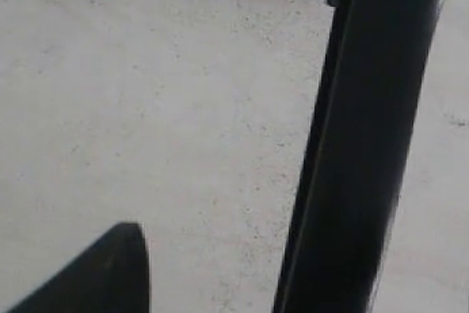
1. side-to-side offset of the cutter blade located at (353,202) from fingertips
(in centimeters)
Right by 0.6 cm.
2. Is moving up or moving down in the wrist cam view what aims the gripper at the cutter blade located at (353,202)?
Up.
